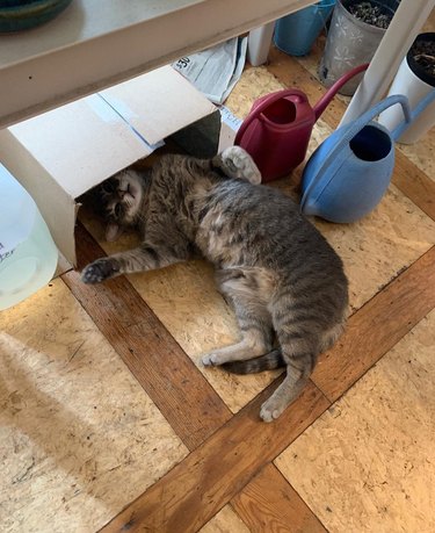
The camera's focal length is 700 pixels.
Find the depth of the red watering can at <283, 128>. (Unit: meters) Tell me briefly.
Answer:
It's about 1.26 m away.
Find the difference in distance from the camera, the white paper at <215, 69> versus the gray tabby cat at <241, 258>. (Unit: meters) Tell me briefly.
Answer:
By about 0.31 m.
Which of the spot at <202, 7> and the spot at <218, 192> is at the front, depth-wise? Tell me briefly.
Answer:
It looks like the spot at <202, 7> is nearer.
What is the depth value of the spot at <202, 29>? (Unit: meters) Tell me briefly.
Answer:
Close to 0.85 m.
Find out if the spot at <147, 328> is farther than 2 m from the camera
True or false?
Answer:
false
